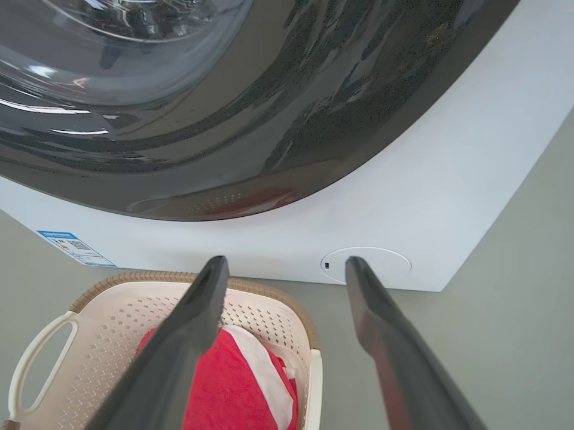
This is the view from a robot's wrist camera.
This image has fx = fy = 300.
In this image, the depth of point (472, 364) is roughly 372 mm.
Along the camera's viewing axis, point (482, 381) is 361 mm out.
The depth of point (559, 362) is 360 mm.
